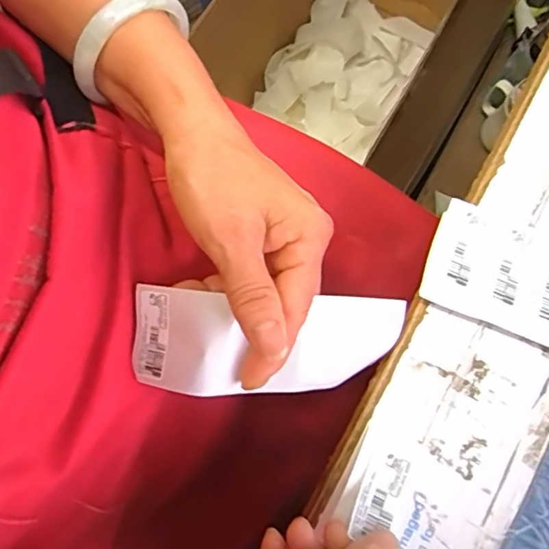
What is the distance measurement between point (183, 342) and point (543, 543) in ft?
0.69

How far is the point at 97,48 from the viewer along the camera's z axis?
0.27 meters

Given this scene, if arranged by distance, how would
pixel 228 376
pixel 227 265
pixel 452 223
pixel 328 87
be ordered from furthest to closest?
pixel 328 87 > pixel 452 223 > pixel 228 376 > pixel 227 265

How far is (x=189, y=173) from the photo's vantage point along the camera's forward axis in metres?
0.25

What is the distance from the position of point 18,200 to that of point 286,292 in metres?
0.13

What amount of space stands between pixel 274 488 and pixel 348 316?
0.16m

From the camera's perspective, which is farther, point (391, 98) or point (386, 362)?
point (391, 98)

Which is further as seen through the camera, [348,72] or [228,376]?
[348,72]

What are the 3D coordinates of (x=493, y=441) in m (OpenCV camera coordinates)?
(0.116, 0.088, 0.287)

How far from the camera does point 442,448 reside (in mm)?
287

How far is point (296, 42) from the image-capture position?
107.1 centimetres

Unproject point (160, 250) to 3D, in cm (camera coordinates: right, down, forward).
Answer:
(-6.4, -1.3, 30.6)

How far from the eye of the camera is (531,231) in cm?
29.3

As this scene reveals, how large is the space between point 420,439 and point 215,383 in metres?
0.11

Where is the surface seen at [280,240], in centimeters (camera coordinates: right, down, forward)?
(0.3, -1.6, 25.4)

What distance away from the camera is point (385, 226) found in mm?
388

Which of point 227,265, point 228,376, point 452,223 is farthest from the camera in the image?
point 452,223

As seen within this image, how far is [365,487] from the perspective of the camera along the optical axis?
0.26m

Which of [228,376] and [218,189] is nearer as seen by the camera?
[218,189]

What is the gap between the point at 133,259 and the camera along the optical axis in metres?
0.29

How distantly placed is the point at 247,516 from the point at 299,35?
37.28 inches

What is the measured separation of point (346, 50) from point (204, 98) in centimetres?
90.8

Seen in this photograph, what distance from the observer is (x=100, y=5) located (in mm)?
273
